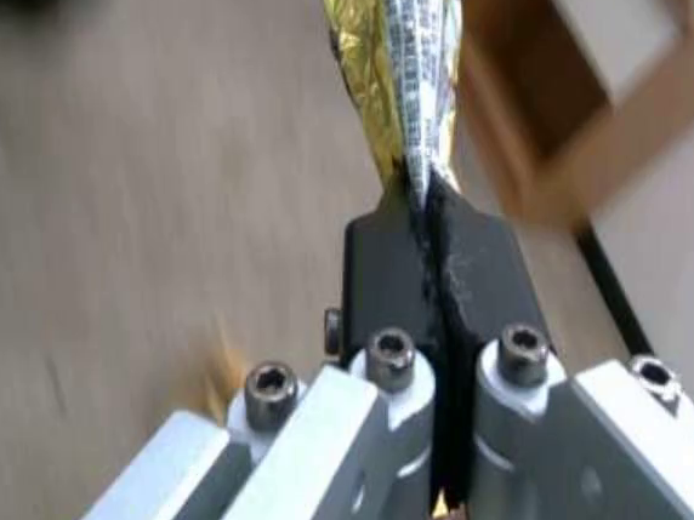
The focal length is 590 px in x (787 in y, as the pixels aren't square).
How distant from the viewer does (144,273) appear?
59.7cm

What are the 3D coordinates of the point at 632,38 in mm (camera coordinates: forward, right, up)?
(1022, 511, 298)

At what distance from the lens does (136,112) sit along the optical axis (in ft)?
2.267

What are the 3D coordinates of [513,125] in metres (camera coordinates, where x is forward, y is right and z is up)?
(1.297, 0.372, 0.227)

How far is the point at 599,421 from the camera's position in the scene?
74 millimetres

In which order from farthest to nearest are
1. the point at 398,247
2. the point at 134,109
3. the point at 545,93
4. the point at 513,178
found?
the point at 545,93, the point at 513,178, the point at 134,109, the point at 398,247

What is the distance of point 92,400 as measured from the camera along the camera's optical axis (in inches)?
19.98

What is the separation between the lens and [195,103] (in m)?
0.765

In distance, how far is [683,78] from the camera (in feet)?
3.415

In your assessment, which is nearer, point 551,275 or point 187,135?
point 187,135

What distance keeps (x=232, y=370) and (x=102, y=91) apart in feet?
0.948

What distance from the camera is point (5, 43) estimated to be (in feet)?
2.031

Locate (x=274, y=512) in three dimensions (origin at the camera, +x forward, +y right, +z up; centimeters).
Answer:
(6.7, -0.8, -2.1)

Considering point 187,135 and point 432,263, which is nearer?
point 432,263

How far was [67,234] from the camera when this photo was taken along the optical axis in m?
0.564

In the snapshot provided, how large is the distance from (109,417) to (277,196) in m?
0.336

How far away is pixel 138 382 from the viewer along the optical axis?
21.29 inches

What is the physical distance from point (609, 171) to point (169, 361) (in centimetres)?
95.5

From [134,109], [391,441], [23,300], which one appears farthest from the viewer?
[134,109]

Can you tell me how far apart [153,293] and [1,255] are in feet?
0.440

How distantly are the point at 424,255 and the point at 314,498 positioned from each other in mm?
58

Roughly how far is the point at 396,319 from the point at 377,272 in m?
0.012

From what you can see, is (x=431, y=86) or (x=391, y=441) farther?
(x=431, y=86)
